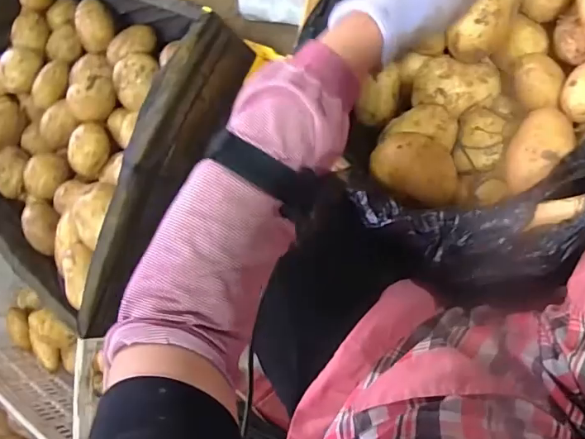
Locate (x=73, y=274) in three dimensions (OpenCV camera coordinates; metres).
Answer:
(-0.273, 0.070, 0.574)

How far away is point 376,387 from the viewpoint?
0.431 metres

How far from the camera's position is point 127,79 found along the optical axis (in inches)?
26.54

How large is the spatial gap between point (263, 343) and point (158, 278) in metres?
0.253

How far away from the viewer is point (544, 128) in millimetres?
493

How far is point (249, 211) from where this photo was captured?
0.315m

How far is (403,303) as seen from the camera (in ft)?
1.679

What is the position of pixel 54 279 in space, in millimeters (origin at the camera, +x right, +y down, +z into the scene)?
(-329, 84, 626)

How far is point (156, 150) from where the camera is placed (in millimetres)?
554

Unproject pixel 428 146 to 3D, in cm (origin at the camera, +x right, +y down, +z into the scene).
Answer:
(14.2, -7.7, 51.4)

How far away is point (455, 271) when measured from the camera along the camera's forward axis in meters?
0.504

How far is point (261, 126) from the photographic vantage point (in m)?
0.328

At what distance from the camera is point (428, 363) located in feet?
1.390
